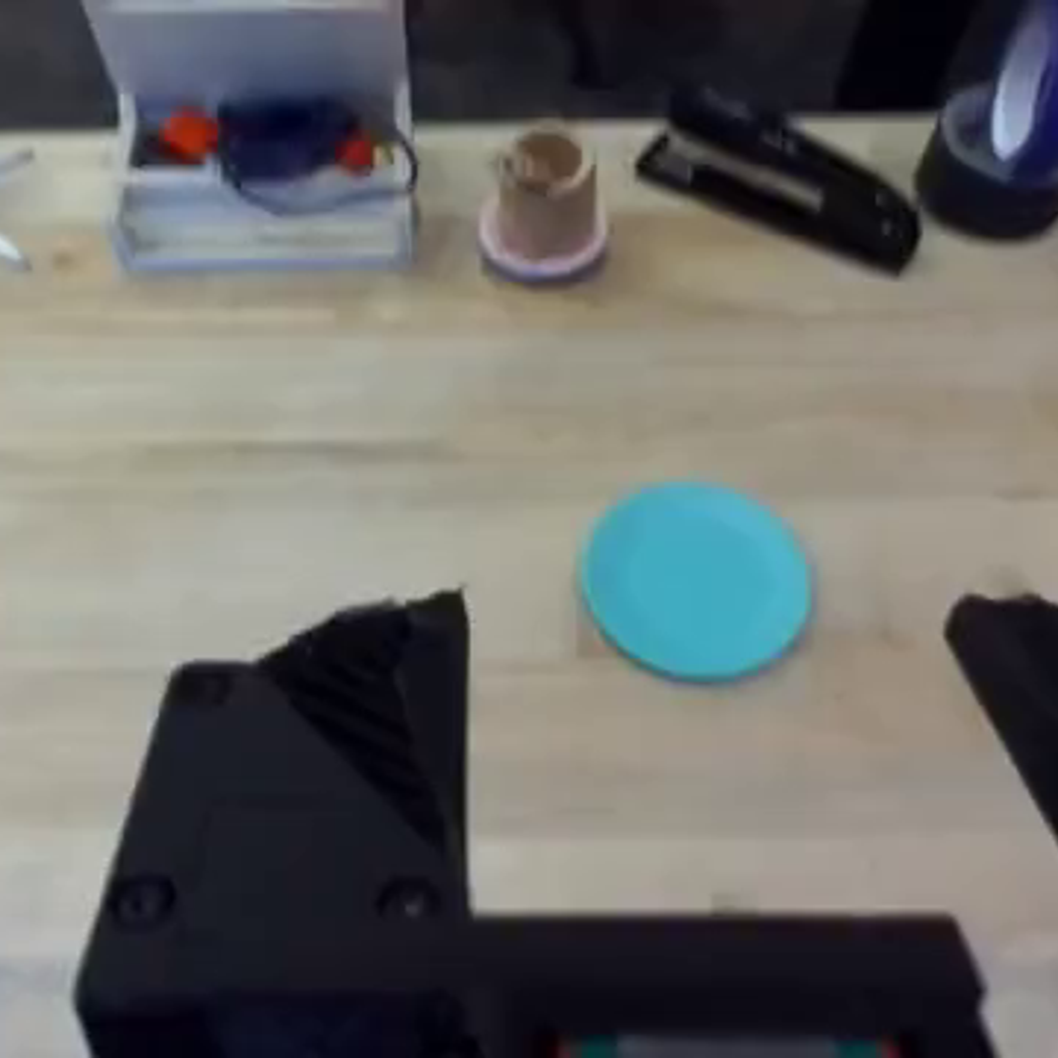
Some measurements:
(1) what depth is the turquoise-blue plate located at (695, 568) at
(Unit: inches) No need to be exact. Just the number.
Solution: 22
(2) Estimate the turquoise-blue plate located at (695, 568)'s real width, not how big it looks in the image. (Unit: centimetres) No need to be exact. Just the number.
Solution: 12
